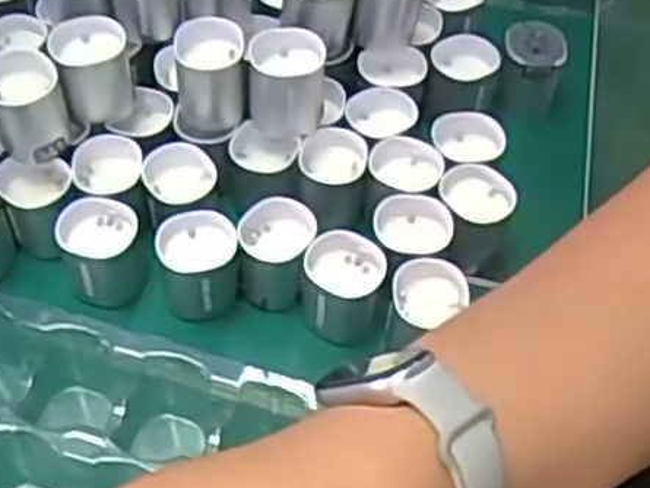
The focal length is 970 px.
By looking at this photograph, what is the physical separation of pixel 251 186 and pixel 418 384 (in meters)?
0.153

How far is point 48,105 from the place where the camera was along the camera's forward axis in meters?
0.371

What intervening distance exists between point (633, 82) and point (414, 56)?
1.218 m

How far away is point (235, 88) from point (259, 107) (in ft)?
0.047

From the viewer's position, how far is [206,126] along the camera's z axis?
403mm

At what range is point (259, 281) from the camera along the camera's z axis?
1.228ft

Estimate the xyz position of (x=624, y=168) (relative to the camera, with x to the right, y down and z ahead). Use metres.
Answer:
(0.452, -0.115, 1.476)

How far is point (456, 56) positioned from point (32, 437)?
0.251 meters

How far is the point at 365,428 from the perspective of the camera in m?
0.261

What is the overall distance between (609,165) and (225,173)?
1.167 m

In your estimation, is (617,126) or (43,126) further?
(617,126)

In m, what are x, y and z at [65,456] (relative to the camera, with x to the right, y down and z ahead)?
(-0.084, 0.068, 0.313)

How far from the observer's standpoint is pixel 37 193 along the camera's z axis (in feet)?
1.295

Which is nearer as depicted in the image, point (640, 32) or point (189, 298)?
point (189, 298)

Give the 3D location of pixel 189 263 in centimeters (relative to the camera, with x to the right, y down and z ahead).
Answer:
(-5.4, 0.8, 38.1)

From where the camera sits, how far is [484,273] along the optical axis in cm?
40.3

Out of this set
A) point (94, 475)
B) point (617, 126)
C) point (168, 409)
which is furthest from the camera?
point (617, 126)

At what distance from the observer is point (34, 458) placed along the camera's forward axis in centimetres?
31.7

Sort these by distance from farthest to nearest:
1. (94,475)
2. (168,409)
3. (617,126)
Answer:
(617,126) → (168,409) → (94,475)

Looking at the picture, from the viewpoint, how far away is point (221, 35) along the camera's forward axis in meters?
0.393

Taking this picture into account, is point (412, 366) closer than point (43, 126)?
Yes

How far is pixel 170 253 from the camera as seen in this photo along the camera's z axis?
38.1 centimetres

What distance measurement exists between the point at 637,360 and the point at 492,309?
46 mm
